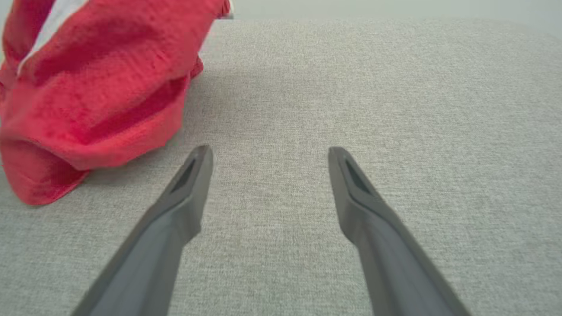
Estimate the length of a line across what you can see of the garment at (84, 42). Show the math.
True size ~ 12.0 cm
Opposite edges: (8, 15), (190, 80)
Size in pixels = sqrt((190 - 8)**2 + (80 - 15)**2) = 193 px
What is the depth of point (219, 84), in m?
0.266
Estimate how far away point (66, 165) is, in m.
0.182
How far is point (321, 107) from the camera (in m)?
0.237
